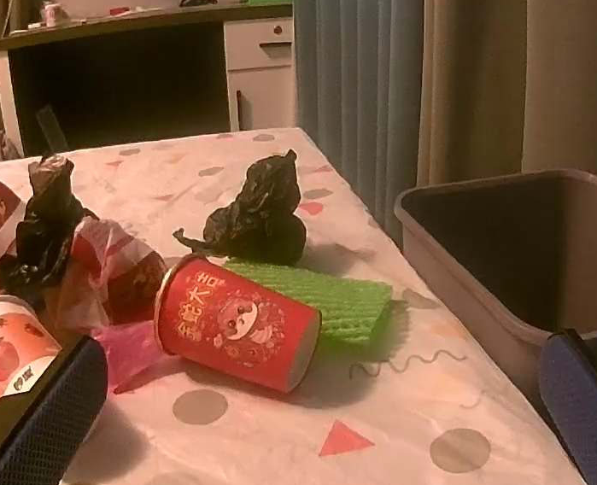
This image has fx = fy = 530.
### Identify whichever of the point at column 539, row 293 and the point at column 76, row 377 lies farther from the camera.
The point at column 539, row 293

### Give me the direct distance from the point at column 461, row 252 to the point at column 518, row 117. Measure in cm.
20.7 cm

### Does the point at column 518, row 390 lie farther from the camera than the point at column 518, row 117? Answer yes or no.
No

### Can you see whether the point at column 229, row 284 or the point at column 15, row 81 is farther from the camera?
The point at column 15, row 81

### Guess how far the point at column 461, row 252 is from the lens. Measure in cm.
48.6 cm

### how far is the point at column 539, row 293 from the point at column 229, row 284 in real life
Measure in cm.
38.7 cm

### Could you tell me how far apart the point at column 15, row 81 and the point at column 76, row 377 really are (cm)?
163.0 cm

